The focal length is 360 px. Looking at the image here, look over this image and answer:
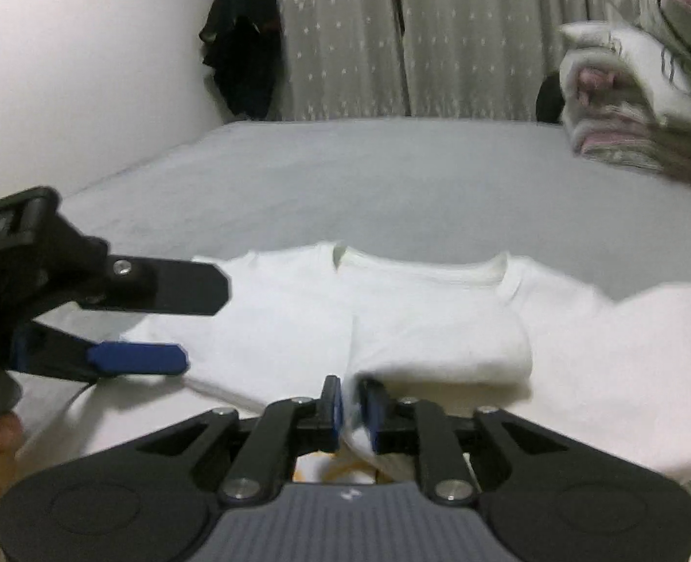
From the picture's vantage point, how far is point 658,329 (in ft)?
0.526

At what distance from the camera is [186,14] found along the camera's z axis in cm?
174.9

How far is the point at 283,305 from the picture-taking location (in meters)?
0.236

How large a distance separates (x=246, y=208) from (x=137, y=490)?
1.463 ft

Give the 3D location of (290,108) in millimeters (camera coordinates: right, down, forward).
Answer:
(-388, -1216, 2329)

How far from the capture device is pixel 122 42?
1.418 metres

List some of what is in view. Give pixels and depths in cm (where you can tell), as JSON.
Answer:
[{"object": "grey bed", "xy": [345, 178], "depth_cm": 53.4}, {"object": "white T-shirt", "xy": [442, 324]}]

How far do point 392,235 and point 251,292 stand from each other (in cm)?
14.9

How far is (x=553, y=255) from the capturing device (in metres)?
0.279

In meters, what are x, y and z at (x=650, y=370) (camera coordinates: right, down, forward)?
(0.165, 0.046, 0.140)

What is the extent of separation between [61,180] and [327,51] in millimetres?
1774

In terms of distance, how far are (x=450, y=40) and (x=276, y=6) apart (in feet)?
3.773

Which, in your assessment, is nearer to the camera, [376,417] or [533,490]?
[533,490]

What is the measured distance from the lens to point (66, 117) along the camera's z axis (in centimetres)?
126.6

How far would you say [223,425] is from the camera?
0.266ft

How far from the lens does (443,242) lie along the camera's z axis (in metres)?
0.316

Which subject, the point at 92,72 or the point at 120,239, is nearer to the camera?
the point at 120,239

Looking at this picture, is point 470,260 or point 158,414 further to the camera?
point 470,260
